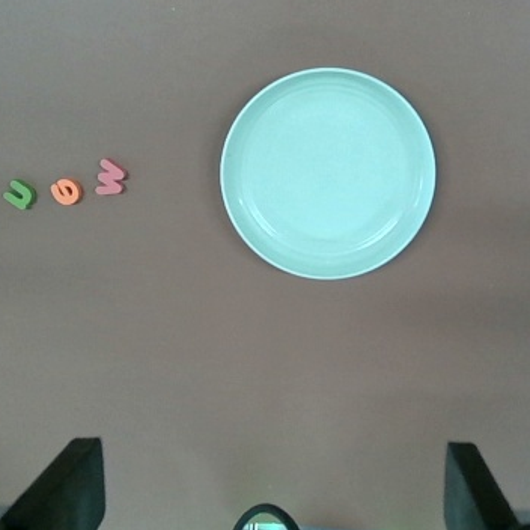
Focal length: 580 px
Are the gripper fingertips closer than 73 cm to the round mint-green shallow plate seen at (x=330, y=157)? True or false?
true

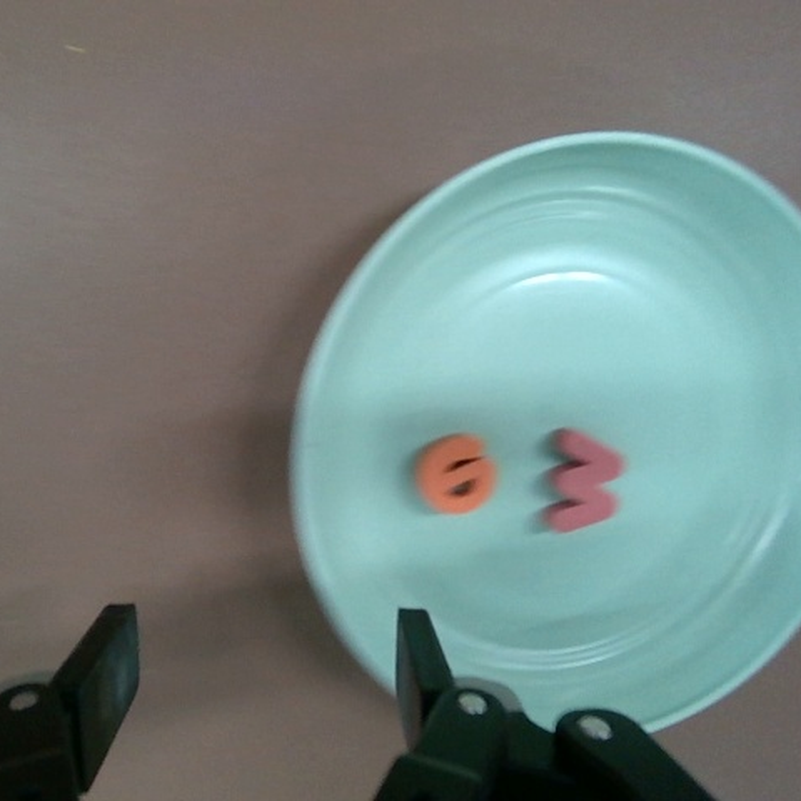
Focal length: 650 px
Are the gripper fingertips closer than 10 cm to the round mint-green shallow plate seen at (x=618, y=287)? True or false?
false

